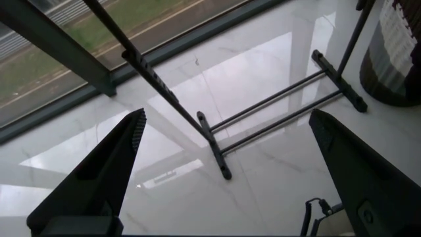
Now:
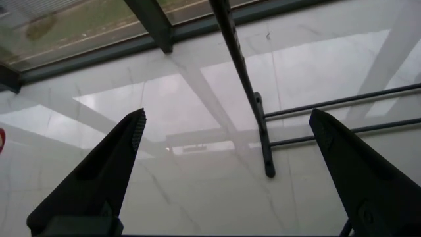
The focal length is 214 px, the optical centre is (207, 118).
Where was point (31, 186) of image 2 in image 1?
out of view
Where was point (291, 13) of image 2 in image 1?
[209, 38]
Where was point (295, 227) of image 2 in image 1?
[259, 212]
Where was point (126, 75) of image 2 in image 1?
[76, 126]
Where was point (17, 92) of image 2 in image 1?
out of view
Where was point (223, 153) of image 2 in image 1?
[186, 171]
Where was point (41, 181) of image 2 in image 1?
out of view
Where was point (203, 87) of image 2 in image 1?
[153, 119]
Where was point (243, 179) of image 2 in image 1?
[209, 187]
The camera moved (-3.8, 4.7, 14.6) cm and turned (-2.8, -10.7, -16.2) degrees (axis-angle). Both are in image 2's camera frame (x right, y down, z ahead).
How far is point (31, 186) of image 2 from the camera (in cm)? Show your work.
Match in image 1: out of view, so can't triangulate
Depth: about 119.7 cm
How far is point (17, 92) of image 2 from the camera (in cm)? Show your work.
Match in image 1: out of view, so can't triangulate
Depth: about 154.0 cm
